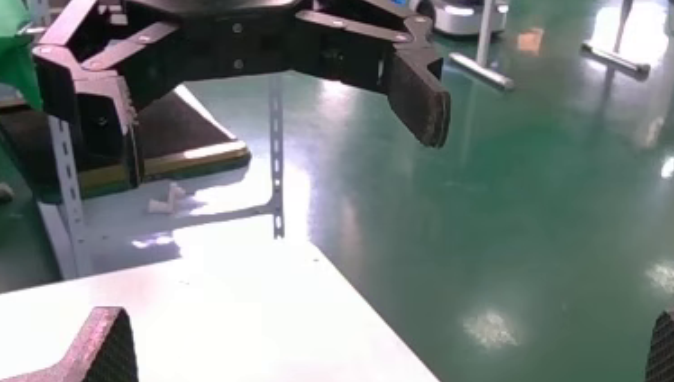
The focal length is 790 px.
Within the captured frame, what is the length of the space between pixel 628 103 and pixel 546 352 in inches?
86.50

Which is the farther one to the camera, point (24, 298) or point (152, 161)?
point (152, 161)

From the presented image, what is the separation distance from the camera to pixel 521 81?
13.791 ft

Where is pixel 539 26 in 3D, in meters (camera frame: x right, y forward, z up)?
(1.303, 5.195, 1.046)

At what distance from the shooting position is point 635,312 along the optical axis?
7.614ft

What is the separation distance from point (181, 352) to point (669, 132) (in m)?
3.215

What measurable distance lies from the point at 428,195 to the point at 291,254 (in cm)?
182.6

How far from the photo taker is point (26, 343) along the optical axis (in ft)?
3.102

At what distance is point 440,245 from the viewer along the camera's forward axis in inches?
103.58

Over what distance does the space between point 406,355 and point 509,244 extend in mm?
1733

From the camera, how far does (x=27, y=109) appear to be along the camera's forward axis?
2091 millimetres

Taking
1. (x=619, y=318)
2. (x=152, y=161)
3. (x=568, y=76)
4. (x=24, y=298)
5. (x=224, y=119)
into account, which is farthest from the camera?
(x=568, y=76)

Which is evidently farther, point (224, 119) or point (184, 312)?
point (224, 119)

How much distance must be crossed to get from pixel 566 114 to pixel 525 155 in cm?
59.5

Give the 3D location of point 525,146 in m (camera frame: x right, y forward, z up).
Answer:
(0.813, 3.434, 0.184)

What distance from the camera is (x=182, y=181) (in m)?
1.943

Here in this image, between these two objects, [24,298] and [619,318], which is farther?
[619,318]

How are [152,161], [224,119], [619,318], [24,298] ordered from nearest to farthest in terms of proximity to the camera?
[24,298] → [152,161] → [619,318] → [224,119]

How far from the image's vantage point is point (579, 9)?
5636 millimetres

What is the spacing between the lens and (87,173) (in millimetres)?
1833

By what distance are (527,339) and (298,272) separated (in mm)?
1232

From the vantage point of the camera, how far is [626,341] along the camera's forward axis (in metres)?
2.184

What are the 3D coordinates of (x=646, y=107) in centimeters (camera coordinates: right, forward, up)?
(151.7, 391.6, 40.4)
